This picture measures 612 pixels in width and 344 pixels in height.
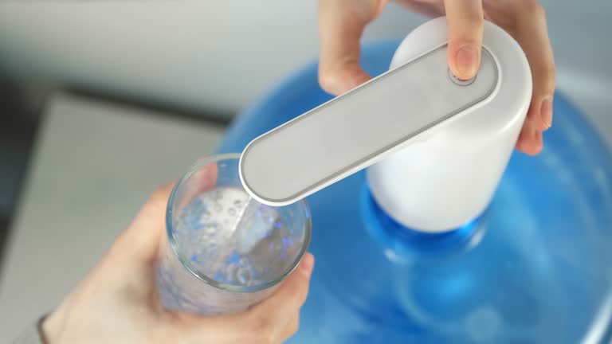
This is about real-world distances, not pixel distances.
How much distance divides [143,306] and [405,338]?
0.73 ft

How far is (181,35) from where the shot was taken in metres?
0.92

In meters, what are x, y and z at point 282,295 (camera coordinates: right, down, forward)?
(-0.02, 0.09, 0.46)

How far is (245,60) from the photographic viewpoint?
958mm

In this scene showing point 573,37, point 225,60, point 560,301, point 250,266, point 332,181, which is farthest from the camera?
point 225,60

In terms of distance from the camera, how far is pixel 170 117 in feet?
3.63

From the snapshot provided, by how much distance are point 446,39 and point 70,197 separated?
31.8 inches

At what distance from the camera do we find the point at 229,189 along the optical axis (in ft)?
1.52

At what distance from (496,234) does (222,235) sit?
0.27m

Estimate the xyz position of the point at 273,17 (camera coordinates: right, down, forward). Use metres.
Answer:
(-0.04, -0.21, 0.84)

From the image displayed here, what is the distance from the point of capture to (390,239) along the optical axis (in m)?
0.57

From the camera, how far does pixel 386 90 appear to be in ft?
1.25

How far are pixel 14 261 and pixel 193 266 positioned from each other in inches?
27.8

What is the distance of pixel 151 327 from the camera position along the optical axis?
0.48m

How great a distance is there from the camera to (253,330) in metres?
0.45

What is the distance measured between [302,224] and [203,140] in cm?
67

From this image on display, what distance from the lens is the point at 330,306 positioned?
21.6 inches

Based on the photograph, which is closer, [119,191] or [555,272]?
[555,272]

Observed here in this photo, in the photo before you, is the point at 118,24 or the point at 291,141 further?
the point at 118,24

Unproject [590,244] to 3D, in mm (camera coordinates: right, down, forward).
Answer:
(264, 67, 579)

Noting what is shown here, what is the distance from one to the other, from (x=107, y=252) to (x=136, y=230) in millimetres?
42

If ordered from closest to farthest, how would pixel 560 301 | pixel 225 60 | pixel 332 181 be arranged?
pixel 332 181
pixel 560 301
pixel 225 60

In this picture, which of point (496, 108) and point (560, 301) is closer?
point (496, 108)
